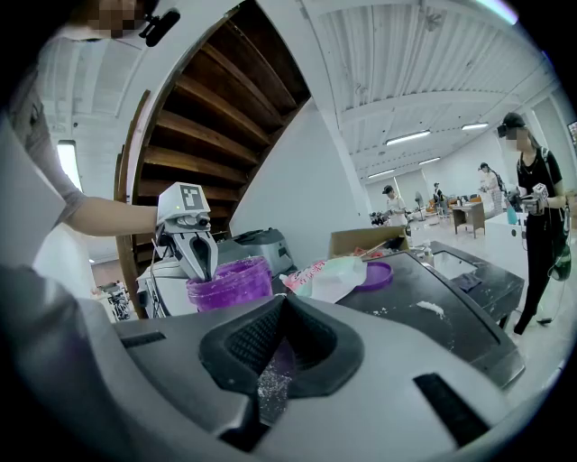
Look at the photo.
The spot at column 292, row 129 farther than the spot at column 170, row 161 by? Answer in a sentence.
With the spot at column 170, row 161 set to zero depth, the spot at column 292, row 129 sits at 0.61 meters.
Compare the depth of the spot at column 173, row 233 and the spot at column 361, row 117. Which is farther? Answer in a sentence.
Checking the spot at column 173, row 233 against the spot at column 361, row 117, the farther from the camera turns out to be the spot at column 361, row 117.
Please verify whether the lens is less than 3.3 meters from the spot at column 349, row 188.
yep
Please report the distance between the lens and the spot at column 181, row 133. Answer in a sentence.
The camera is separated from the spot at column 181, row 133 by 0.72 meters.
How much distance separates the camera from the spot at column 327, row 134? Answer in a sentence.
The z-distance from the camera to the spot at column 327, row 134 is 1.33 meters.
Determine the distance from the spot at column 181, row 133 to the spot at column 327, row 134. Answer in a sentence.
The spot at column 327, row 134 lies at a distance from the spot at column 181, row 133 of about 1.41 meters.
